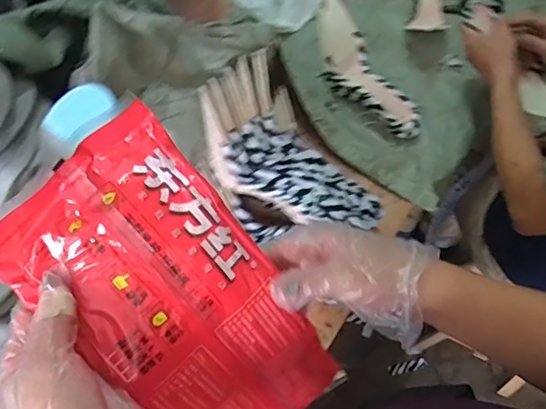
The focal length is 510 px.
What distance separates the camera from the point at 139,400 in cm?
34.3

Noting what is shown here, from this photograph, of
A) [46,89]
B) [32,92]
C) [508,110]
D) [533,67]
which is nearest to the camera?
[32,92]

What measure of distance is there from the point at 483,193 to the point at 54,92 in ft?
2.521

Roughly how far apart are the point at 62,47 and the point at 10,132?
170mm

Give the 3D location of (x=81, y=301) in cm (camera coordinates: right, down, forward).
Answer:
(-12.6, 6.4, 33.6)

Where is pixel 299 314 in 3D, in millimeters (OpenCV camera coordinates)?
(22, 89, 406)

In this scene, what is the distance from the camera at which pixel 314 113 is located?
2.894ft

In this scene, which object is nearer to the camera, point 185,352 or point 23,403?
point 23,403

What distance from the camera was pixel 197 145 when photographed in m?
0.751

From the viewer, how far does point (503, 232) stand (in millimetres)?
909

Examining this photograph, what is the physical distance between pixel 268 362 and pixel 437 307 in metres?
0.143

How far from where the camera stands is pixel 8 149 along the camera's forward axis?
60.6cm

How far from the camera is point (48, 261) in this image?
1.088 ft

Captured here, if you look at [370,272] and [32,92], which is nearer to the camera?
[370,272]

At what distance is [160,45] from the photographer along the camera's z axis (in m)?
0.745

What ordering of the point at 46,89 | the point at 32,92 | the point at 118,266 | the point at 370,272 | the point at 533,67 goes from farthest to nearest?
the point at 533,67 > the point at 46,89 > the point at 32,92 > the point at 370,272 > the point at 118,266

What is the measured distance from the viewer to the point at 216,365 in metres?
0.373

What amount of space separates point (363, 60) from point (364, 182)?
0.234 m

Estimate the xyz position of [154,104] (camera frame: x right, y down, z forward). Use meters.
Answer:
(-0.169, -0.144, 0.747)

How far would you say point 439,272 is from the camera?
1.310 feet

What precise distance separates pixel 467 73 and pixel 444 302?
0.679m

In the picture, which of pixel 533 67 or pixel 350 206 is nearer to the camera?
pixel 350 206

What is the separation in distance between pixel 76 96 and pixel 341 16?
0.506 metres
